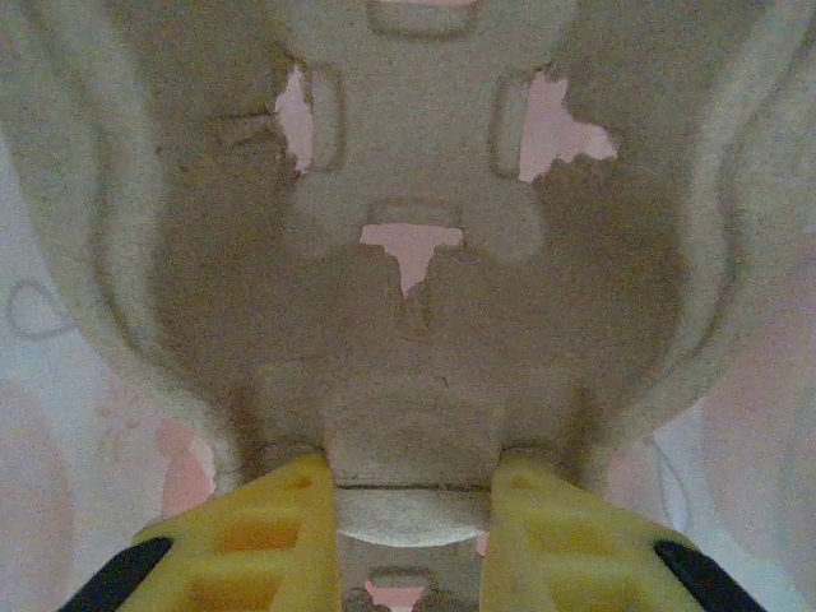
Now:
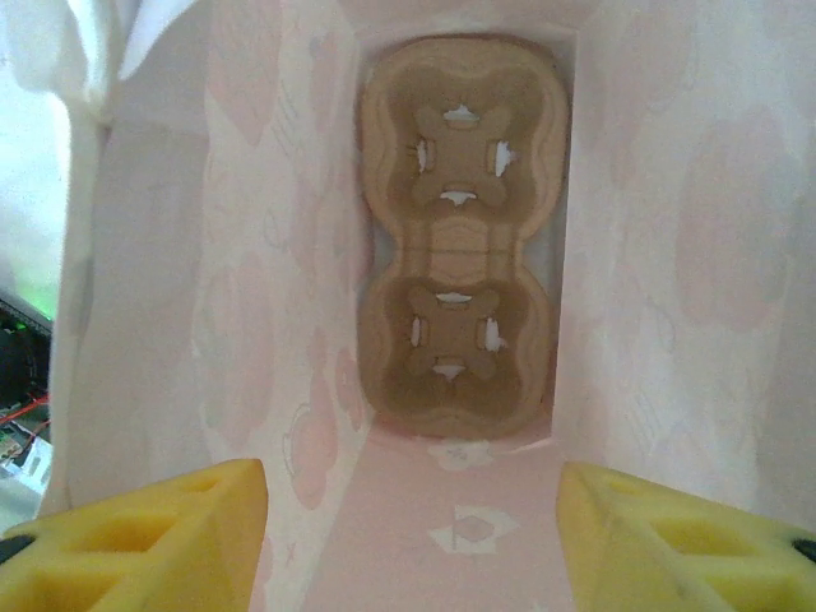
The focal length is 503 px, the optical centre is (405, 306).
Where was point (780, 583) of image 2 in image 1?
on the gripper
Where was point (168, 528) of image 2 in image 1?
on the gripper
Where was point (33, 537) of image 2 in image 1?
on the gripper
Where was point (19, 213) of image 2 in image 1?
out of view
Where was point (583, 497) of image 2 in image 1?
on the gripper
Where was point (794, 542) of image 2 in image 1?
on the gripper
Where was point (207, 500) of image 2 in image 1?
on the gripper
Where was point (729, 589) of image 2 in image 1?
on the gripper
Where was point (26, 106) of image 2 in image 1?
out of view
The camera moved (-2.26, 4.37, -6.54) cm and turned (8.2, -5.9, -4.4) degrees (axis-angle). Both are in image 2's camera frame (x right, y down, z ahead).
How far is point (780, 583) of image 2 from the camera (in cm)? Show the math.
Match in image 1: it moves with the camera, so can't triangulate
Depth ≈ 5.8 cm
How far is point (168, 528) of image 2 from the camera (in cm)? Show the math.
Match in image 1: it moves with the camera, so can't triangulate
Depth ≈ 7.0 cm
